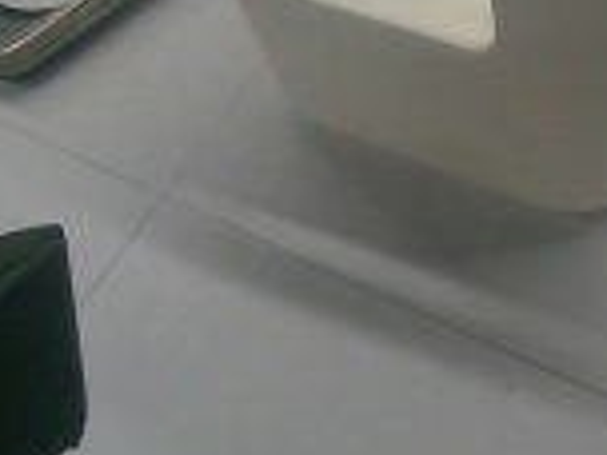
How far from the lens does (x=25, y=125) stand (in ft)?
0.743

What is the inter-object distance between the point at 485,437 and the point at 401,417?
0.017 m

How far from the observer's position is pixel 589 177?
159mm

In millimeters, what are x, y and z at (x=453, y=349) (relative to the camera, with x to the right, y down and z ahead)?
(30, 24, 171)

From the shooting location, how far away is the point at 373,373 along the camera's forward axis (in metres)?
0.172

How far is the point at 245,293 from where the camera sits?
188mm

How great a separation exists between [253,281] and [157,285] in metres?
0.021

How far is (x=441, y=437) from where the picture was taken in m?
0.163

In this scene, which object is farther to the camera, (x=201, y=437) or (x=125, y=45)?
(x=125, y=45)

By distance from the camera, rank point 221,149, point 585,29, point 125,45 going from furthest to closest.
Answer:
1. point 125,45
2. point 221,149
3. point 585,29

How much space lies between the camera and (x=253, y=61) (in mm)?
220

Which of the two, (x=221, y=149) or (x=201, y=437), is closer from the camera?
(x=201, y=437)

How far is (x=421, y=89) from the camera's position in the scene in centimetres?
15.8

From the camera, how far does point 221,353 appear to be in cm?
18.3

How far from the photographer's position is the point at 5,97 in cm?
23.3

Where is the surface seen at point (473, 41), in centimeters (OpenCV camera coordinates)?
(2.8, -3.0, 13.7)

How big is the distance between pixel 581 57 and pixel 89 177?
12.7 centimetres

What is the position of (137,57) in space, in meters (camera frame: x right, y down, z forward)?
(-0.041, -0.044, 0.230)

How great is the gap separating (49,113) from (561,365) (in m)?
0.140

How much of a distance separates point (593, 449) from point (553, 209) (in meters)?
0.048

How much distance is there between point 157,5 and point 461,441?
143 millimetres

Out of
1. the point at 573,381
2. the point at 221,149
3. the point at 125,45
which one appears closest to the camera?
the point at 573,381
